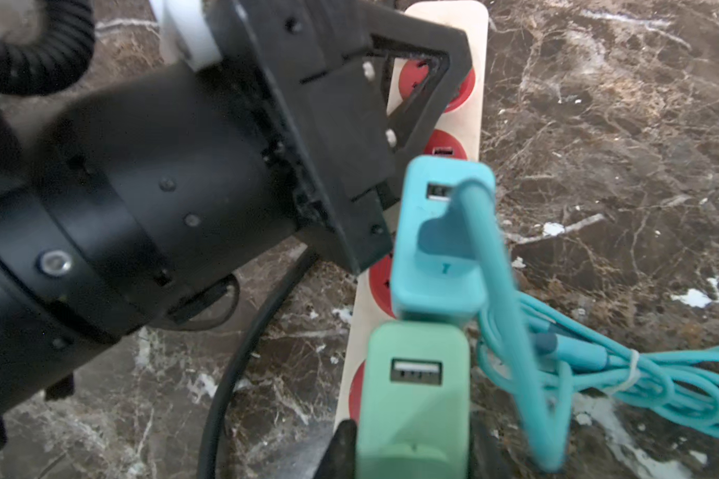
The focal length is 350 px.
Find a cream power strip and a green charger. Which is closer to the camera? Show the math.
Cream power strip: at (471, 67), depth ≈ 15.3 cm
Green charger: at (413, 388), depth ≈ 8.1 cm
Compare the depths: 8.1 < 15.3
Closer: green charger
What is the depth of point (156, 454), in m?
0.164
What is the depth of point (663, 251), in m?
0.158
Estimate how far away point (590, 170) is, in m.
0.175
